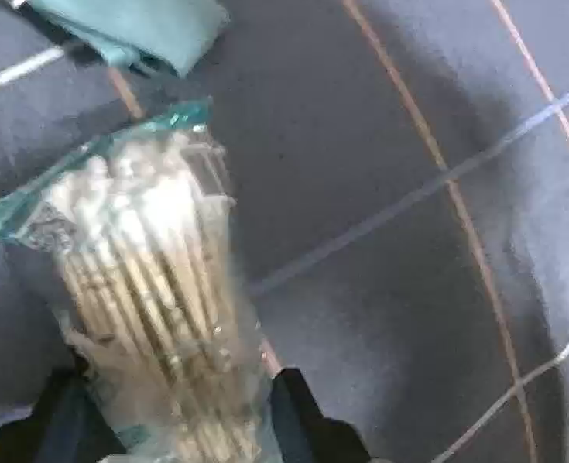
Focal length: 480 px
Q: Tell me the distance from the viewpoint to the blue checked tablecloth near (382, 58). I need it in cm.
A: 16.5 centimetres.
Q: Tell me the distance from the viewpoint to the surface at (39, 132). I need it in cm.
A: 12.1 centimetres.
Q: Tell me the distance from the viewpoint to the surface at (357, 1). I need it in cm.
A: 16.4 centimetres.
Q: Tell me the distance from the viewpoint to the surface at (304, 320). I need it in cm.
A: 14.5 centimetres.
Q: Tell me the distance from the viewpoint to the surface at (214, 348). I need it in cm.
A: 11.2 centimetres.
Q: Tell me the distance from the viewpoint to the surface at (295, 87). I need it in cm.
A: 15.1 centimetres.
